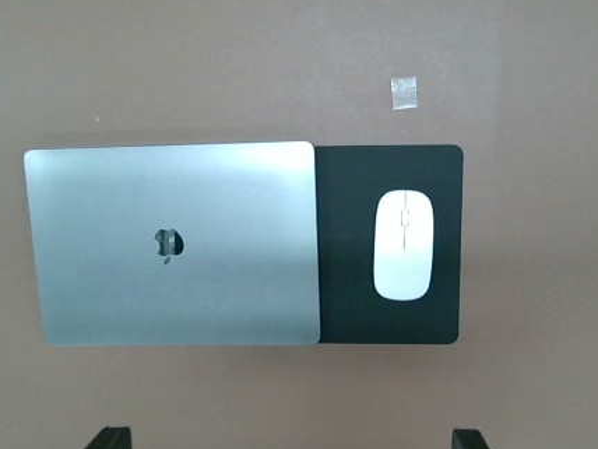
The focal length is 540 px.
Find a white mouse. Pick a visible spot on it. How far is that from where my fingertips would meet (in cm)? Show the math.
Where the fingertips would meet: at (293, 441), depth ≈ 16.4 cm
White mouse: at (404, 216), depth ≈ 55.0 cm
Ahead = object depth - fingertip depth = 55.0 - 16.4 = 38.6 cm
Right of the fingertips ≈ 8.9 cm
Down from the fingertips ≈ -8.3 cm
Total distance = sqrt(ahead^2 + right^2 + down^2) = sqrt(38.6^2 + 8.9^2 + (-8.3)^2) = 40.5 cm
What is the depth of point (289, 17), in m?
0.53
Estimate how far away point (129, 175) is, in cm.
55.4
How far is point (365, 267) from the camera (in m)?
0.56
